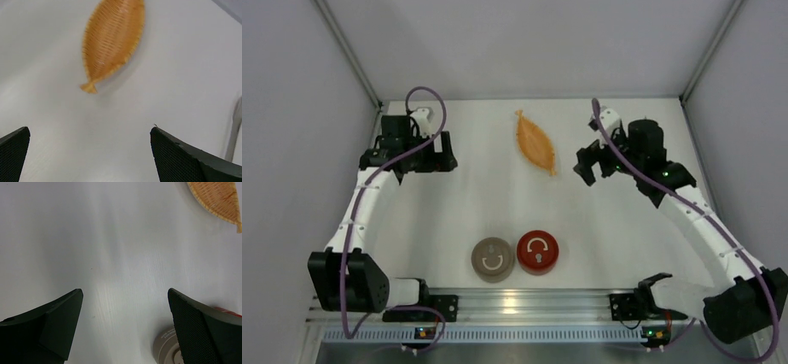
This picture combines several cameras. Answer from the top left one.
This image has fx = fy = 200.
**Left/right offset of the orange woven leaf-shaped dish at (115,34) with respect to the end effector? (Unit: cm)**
right 4.9

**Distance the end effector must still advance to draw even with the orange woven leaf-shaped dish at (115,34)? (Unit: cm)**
28.8

